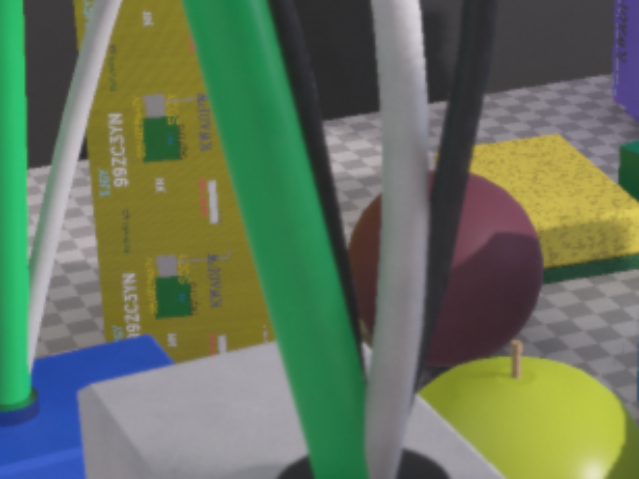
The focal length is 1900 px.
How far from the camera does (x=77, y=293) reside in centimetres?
71.1

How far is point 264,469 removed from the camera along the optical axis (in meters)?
0.315

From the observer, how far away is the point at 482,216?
61.4 centimetres

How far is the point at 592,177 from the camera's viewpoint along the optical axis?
73.1cm

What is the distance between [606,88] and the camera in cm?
89.7

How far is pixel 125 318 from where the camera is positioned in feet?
1.992

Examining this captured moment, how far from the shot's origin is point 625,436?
0.490 m
